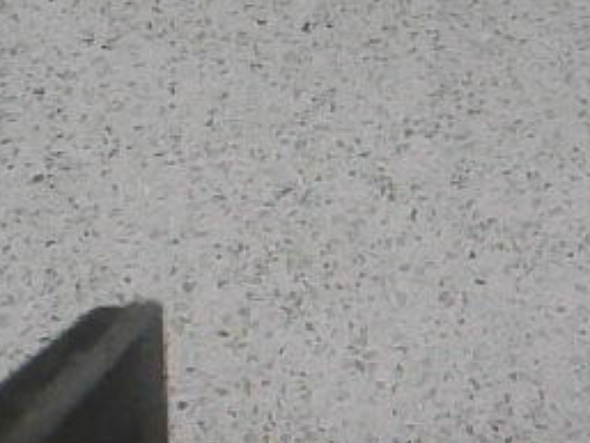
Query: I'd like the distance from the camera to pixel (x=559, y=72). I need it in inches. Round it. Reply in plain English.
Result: It's roughly 13 inches from the lens.
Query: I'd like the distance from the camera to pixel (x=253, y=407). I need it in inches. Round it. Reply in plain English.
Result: It's roughly 11 inches from the lens.
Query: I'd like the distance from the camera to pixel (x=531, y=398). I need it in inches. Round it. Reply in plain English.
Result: It's roughly 11 inches from the lens.
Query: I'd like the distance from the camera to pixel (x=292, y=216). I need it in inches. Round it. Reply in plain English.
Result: It's roughly 12 inches from the lens.
